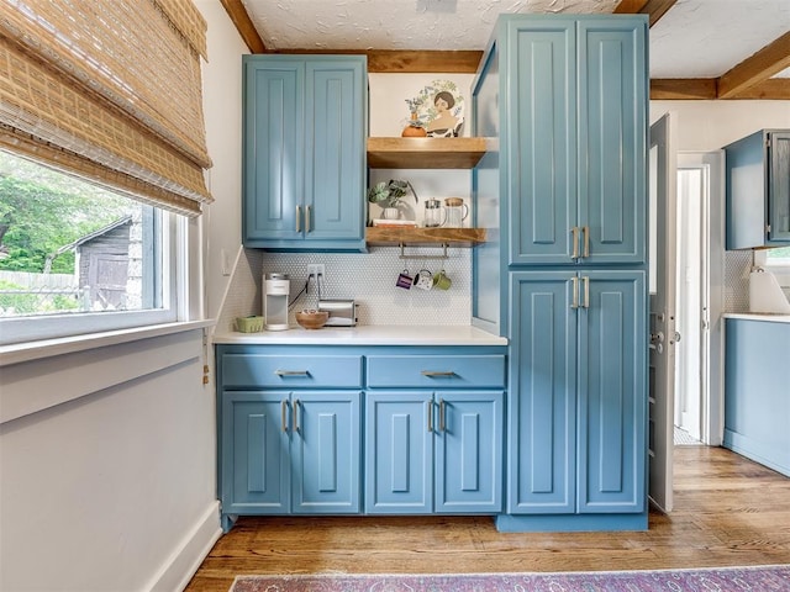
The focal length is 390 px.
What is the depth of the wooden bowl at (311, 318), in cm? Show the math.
Edges: (295, 318), (328, 318)
Physical size ~ 17.7 cm
Size in the image = 328 - 295 = 33 px
Distance from the camera = focal length * physical size / size in the image = 390 * 17.7 / 33 = 209.2 cm
